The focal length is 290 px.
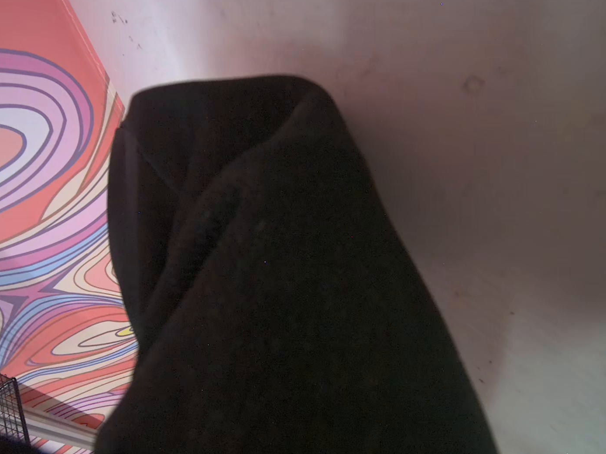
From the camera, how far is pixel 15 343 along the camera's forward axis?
509mm

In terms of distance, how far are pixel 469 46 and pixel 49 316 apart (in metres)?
0.720

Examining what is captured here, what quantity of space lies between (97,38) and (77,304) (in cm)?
46.4

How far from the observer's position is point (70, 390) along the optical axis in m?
0.640

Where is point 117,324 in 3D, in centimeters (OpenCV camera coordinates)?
(-42.1, 20.8, 64.2)

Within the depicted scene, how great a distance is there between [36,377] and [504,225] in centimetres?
82.2

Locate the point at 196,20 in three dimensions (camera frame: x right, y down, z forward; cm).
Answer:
(-5.7, -10.2, 15.5)

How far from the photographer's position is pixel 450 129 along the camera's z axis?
0.287ft

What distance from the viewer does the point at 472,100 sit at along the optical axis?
7.9 cm

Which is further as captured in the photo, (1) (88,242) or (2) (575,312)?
(1) (88,242)

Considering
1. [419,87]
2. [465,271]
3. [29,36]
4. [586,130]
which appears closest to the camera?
[586,130]

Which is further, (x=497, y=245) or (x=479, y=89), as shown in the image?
(x=497, y=245)

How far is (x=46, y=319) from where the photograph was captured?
526 millimetres

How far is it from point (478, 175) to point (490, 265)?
3.3 centimetres

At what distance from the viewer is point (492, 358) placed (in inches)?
5.02

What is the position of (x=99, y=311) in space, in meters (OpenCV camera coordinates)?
(-0.430, 0.167, 0.597)

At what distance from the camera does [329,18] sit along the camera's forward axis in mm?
96

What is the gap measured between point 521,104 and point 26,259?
0.639 metres

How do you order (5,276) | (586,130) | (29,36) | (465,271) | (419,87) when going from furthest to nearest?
(5,276) > (29,36) > (465,271) > (419,87) > (586,130)

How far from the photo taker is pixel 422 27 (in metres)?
0.078

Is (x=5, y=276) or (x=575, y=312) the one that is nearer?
(x=575, y=312)

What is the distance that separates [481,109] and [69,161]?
0.545 meters

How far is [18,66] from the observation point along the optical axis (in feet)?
1.162
